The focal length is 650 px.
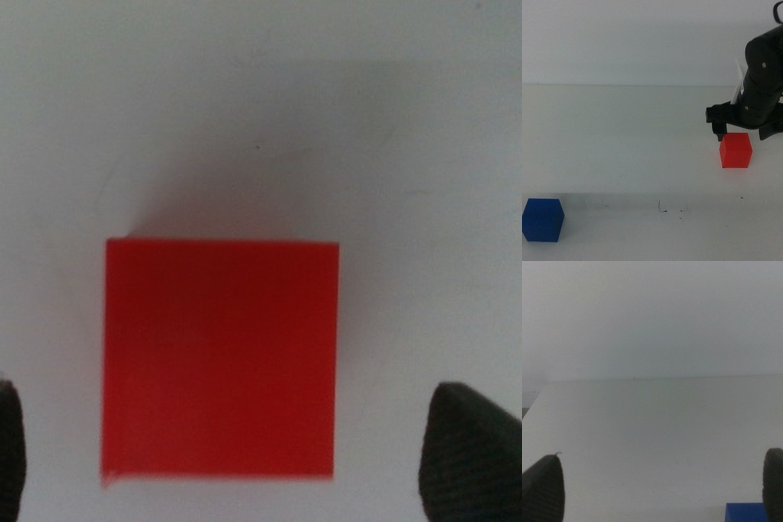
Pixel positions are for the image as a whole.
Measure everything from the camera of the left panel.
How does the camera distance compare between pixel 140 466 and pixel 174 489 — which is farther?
pixel 174 489

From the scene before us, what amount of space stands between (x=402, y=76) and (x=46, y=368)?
12.7cm

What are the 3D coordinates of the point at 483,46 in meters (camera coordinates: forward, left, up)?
(0.187, -0.060, 0.058)

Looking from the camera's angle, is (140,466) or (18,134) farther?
(18,134)

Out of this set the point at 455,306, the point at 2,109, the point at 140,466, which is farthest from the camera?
the point at 455,306

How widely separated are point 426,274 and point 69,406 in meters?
0.11

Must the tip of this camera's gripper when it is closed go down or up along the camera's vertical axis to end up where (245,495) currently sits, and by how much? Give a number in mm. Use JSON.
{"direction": "down", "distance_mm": 36}

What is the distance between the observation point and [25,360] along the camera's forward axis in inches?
6.95

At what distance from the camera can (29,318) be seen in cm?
17.6

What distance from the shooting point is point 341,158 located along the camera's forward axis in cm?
18.4

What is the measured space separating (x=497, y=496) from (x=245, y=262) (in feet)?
0.23

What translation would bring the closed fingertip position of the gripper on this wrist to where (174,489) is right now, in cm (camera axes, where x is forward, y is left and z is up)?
(6.8, 1.8, -3.4)

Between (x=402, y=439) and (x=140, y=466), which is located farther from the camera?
(x=402, y=439)

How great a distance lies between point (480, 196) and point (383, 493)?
8.8 cm

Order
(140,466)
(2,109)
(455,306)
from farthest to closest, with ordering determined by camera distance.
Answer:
(455,306) > (2,109) > (140,466)

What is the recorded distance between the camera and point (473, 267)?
0.19 metres

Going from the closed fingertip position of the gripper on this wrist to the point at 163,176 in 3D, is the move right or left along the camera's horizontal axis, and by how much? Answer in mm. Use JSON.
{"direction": "left", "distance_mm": 20}

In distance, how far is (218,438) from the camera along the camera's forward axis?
14.6 cm

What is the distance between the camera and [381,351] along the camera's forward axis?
19.0 cm

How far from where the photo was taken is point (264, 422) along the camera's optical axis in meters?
0.15

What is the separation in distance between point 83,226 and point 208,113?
0.151ft

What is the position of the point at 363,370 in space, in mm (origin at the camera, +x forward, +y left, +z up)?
(189, -28, -31)

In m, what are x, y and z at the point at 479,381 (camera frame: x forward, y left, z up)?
(0.194, -0.061, -0.034)

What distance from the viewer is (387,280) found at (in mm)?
188

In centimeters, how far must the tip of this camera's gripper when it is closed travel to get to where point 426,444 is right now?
3.6

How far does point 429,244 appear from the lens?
0.19 m
